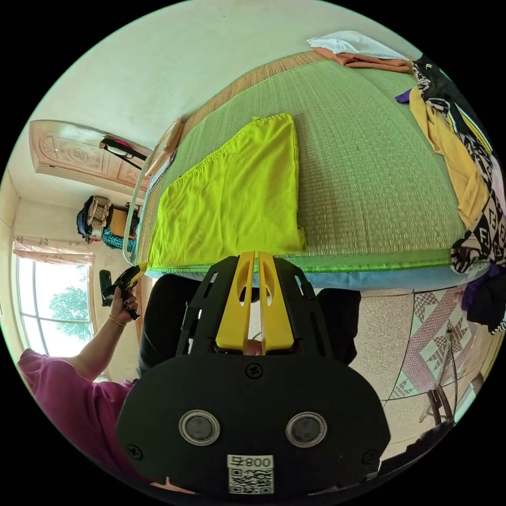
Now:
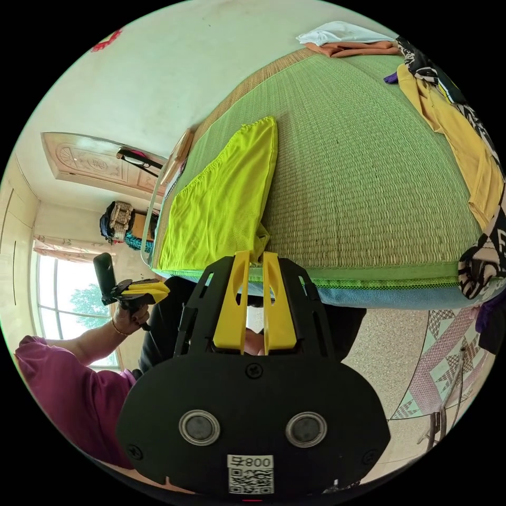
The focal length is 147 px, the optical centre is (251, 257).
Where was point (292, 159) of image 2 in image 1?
[315, 158]
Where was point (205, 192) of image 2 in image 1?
[208, 183]
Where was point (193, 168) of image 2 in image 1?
[186, 159]
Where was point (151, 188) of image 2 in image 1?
[132, 181]
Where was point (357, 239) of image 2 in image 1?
[380, 231]
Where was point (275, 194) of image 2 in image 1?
[301, 188]
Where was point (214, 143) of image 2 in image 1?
[213, 133]
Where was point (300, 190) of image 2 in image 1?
[327, 187]
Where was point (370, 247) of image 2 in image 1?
[391, 238]
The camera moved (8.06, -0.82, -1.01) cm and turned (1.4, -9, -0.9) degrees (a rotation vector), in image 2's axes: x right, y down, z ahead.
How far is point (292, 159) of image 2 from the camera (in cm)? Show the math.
In image 1: (315, 158)
Lens distortion: too large to triangulate
Estimated depth ≈ 20.6 cm
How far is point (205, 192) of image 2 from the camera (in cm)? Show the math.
In image 1: (208, 183)
Lens distortion: too large to triangulate
Estimated depth ≈ 41.1 cm
